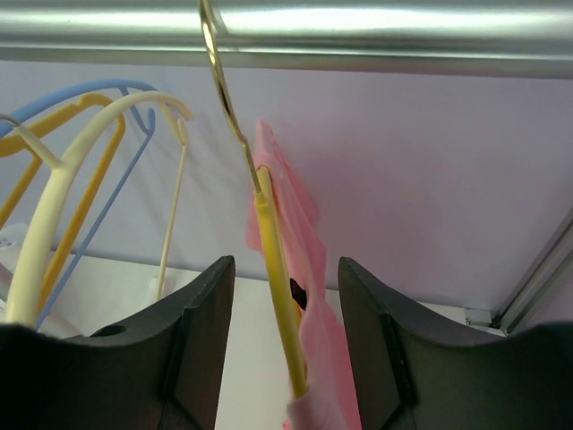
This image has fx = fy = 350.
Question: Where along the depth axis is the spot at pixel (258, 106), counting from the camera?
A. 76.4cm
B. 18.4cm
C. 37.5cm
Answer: C

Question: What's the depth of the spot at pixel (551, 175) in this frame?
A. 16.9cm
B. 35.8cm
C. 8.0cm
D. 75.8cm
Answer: B

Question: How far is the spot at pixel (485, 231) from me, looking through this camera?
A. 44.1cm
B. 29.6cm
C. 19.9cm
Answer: A

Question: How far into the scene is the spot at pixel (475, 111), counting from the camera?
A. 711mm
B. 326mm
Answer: B

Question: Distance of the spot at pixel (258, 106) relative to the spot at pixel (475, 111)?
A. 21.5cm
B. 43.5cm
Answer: A

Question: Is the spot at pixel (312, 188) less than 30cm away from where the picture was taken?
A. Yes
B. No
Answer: B

